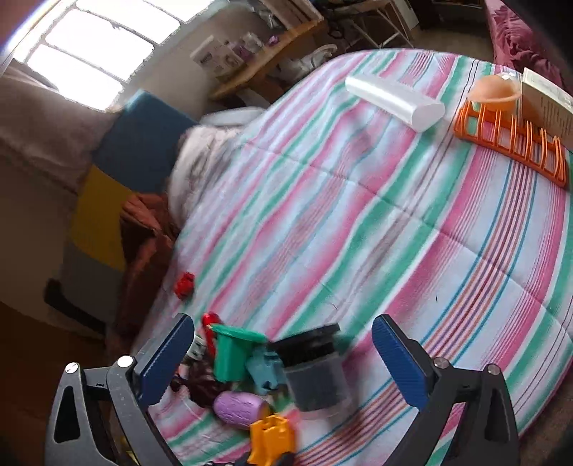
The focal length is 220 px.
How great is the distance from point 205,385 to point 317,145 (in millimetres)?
329

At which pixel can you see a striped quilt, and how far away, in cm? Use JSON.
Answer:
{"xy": [358, 222], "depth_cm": 19.5}

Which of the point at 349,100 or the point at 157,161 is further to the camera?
the point at 157,161

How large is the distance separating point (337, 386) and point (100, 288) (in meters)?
1.16

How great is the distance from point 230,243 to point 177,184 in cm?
38.4

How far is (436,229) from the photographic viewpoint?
0.15 m

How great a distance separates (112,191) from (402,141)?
3.207 ft

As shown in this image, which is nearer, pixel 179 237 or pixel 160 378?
pixel 160 378

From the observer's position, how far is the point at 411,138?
183 millimetres

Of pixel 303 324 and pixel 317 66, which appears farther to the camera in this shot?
pixel 317 66

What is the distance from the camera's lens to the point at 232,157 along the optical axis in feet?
1.31

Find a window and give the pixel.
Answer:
(96, 53)

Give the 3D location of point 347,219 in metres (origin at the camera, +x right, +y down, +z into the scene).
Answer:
(0.063, -0.029, 0.204)

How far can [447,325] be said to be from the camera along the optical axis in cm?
11.7

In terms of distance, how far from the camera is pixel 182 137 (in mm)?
717

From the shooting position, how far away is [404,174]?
179 mm

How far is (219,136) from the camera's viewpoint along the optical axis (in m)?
0.48

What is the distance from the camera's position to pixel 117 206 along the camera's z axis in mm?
721

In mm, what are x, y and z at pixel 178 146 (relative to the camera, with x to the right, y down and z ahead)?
(-406, -406, 729)
